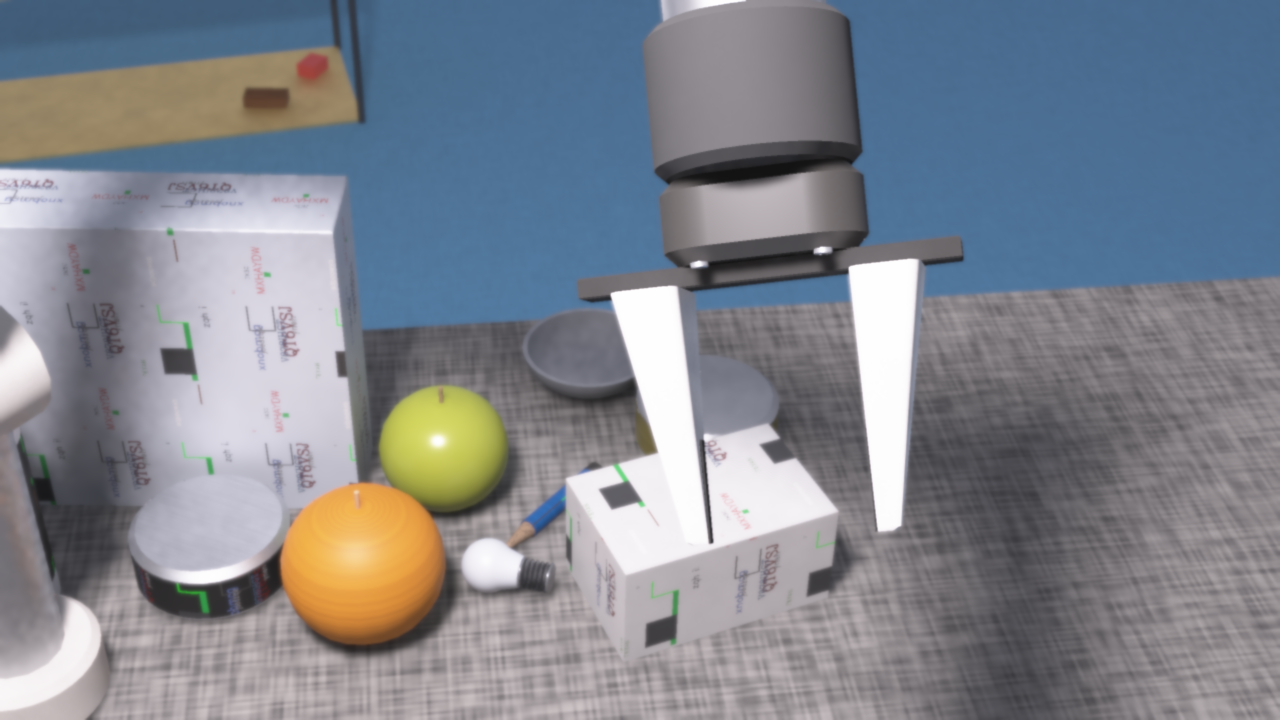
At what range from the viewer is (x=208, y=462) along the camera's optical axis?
0.93 meters

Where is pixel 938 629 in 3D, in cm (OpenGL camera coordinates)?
(15.9, -14.4, -89.1)

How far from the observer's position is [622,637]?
0.86 meters

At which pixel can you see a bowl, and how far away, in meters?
(580, 353), 1.073 meters

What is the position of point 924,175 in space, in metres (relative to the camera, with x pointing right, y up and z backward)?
(0.442, 0.286, -2.596)

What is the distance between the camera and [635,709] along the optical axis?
84.1 cm

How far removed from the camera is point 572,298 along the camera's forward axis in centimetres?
230.5

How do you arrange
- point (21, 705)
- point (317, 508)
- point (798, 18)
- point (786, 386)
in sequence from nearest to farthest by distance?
point (798, 18), point (21, 705), point (317, 508), point (786, 386)

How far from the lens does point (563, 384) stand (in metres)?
1.01

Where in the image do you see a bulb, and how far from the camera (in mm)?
(504, 568), 888 mm

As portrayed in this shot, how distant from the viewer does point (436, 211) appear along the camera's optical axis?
247.7cm

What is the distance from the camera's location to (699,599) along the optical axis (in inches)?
33.94

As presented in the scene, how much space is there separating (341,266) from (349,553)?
152 mm

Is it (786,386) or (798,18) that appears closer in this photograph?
(798,18)

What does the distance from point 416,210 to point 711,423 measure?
157.5cm

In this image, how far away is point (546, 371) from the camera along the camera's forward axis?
1054 millimetres

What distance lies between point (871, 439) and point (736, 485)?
0.43m

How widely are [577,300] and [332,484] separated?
1.37 metres

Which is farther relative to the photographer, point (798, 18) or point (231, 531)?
point (231, 531)
